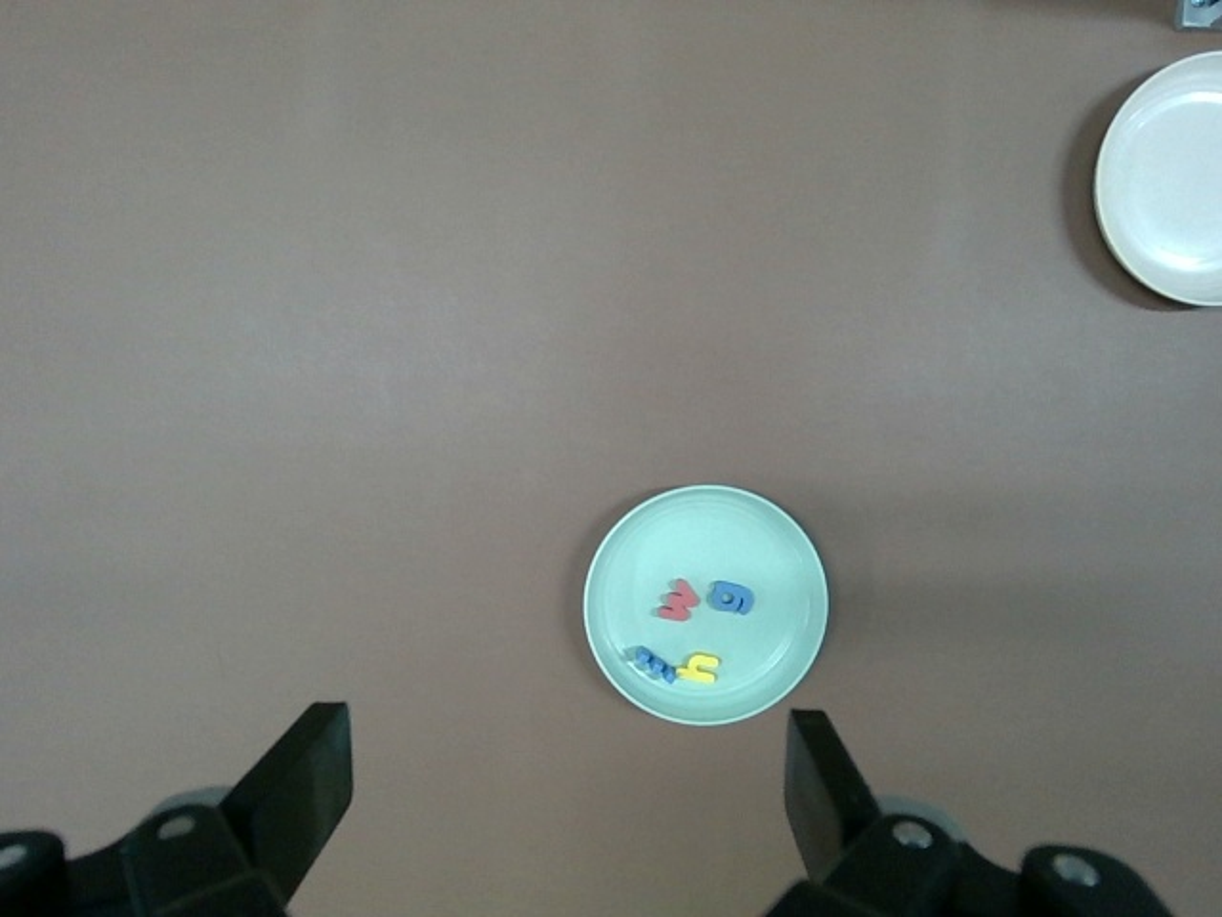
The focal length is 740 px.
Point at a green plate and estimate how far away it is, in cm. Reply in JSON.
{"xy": [707, 533], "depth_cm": 61.7}
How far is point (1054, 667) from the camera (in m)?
0.64
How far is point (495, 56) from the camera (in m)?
0.59
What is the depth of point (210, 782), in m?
0.63
